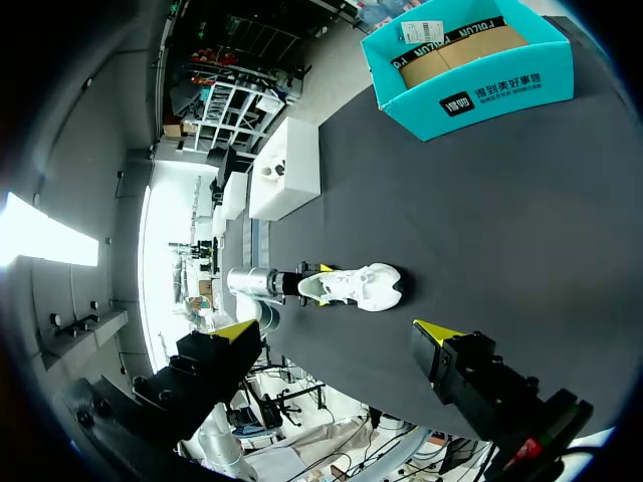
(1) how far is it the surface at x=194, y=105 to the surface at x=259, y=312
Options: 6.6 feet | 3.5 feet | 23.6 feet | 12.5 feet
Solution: 12.5 feet
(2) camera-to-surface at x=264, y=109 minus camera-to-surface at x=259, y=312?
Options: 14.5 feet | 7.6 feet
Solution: 7.6 feet
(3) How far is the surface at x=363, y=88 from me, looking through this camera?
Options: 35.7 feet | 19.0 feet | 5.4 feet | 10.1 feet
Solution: 5.4 feet
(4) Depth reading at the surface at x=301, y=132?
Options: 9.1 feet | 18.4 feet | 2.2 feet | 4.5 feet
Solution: 2.2 feet
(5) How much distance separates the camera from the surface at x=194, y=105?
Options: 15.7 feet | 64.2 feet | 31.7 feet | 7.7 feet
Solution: 7.7 feet
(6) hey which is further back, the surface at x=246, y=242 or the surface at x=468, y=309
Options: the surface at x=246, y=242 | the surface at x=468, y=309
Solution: the surface at x=246, y=242
